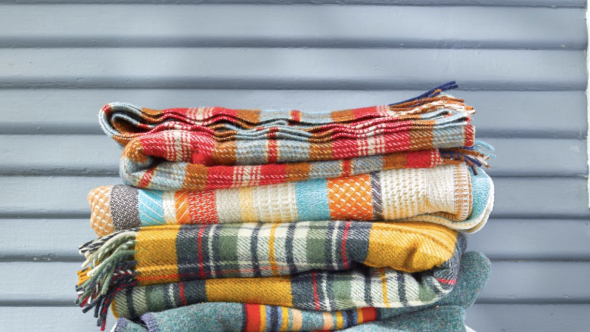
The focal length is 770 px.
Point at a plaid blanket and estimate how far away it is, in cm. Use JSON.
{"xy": [274, 261], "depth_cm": 79.8}
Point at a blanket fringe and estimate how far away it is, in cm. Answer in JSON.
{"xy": [470, 155], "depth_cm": 82.2}
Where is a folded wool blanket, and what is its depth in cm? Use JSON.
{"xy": [306, 201], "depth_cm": 81.0}
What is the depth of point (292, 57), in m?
1.058
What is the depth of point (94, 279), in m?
0.770
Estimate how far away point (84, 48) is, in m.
1.059
